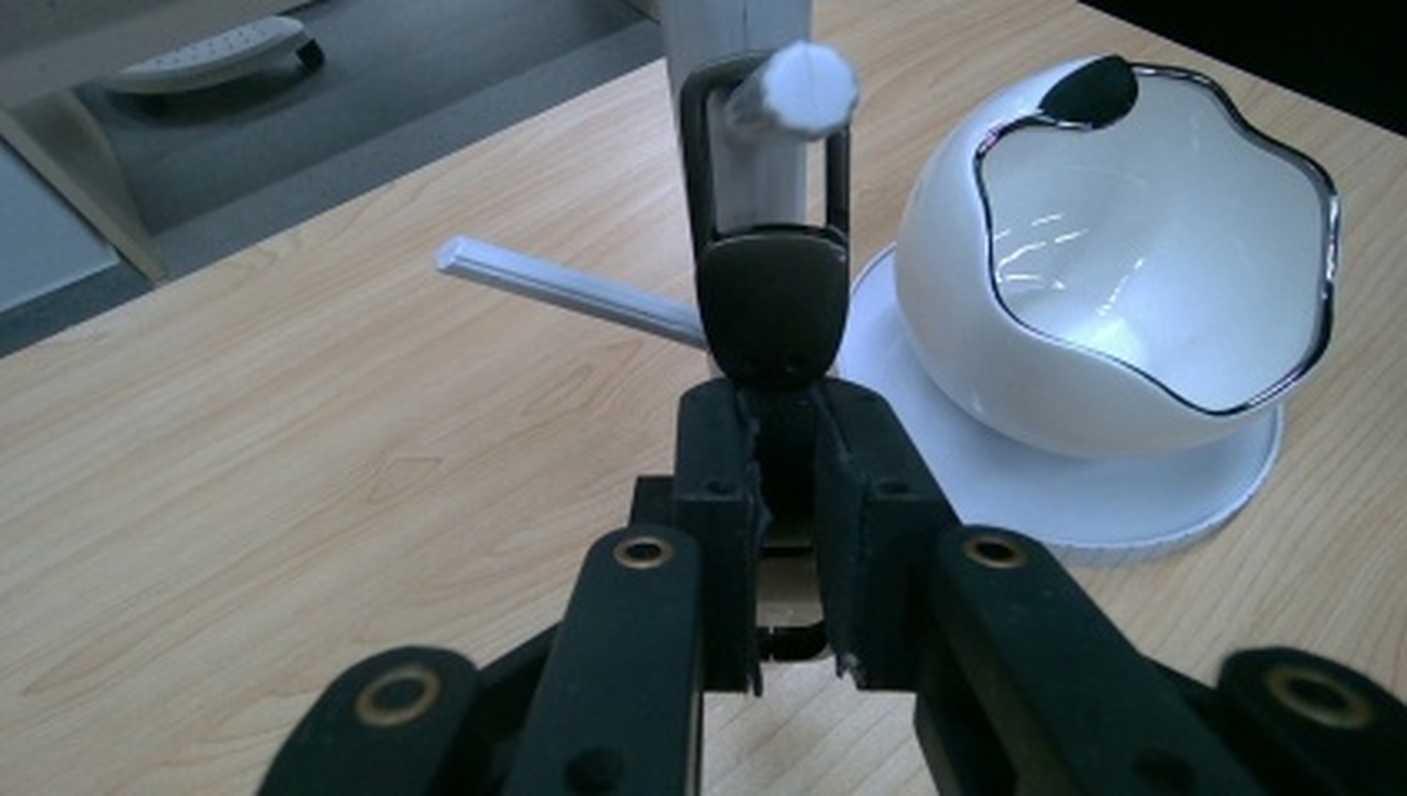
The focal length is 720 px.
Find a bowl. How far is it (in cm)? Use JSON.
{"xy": [1116, 250], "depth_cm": 28.0}
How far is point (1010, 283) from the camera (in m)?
0.288
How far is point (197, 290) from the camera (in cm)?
36.4
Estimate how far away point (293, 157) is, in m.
1.443
